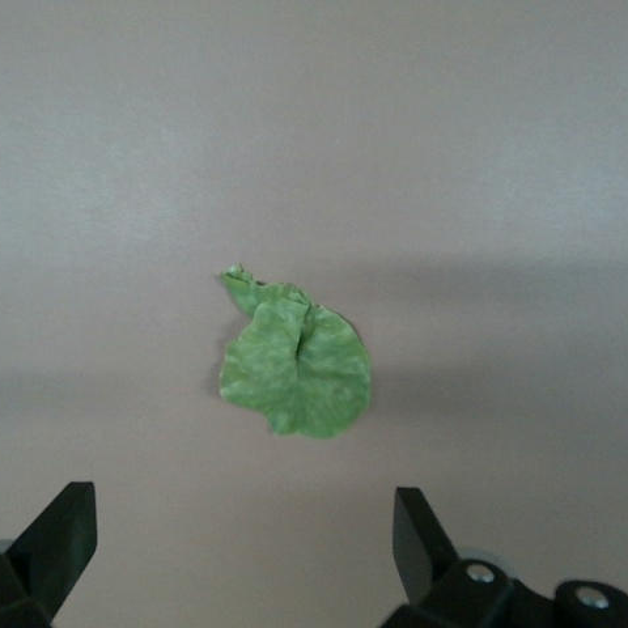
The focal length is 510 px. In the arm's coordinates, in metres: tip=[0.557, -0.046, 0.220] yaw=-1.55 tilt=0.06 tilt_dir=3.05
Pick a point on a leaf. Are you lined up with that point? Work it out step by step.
Leaf: at (295, 366)
Going straight down, the gripper lands at: (265, 364)
Offset right in the image ≈ 0.022 m
Offset up in the image ≈ -0.002 m
Image right, in the arm's axes = (cos(yaw), sin(yaw)) = (cos(-1.55), sin(-1.55)) = (0.021, -1.000)
Image up, in the arm's axes = (-sin(yaw), cos(yaw)) = (1.000, 0.021)
Move = offset right × image right + offset up × image up = 0.022 × (0.021, -1.000) + (-0.002) × (1.000, 0.021) = (-0.002, -0.022) m
New position = tip + move = (0.557, -0.046) + (-0.002, -0.022) = (0.555, -0.068) m
Distance to move = √((-0.002)² + (-0.022)²) = 0.022 m
Lined up (within 0.02 m)? 0.022 ≥ 0.02, so no
